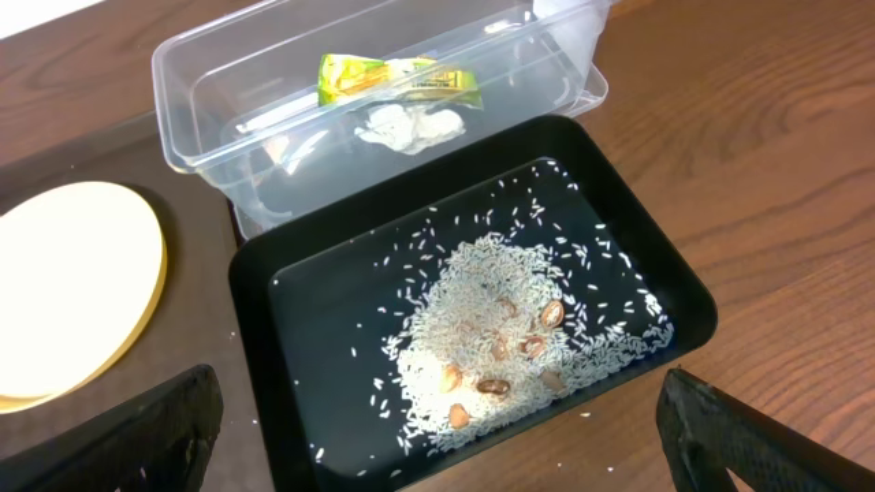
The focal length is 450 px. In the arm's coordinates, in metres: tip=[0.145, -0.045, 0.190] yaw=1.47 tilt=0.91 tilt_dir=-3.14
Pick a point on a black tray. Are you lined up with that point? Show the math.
Black tray: pixel (302, 312)
Going straight down, the gripper lands at: (477, 447)
Offset right in the picture ~ -0.123 m
Offset up in the picture ~ 0.089 m
Picture right, in the arm's axes = (cos(yaw), sin(yaw)) = (cos(1.47), sin(1.47)) = (0.101, 0.995)
Picture up, in the arm's axes = (-sin(yaw), cos(yaw)) = (-0.995, 0.101)
Move = offset right * picture right + offset up * picture up = -0.123 * (0.101, 0.995) + 0.089 * (-0.995, 0.101) = (-0.101, -0.113) m
New position = tip + move = (0.145, -0.045) + (-0.101, -0.113) = (0.044, -0.158) m
Distance to move = sqrt((-0.101)**2 + (-0.113)**2) = 0.152 m
Lined up (within 0.02 m)? 0.152 >= 0.02, so no
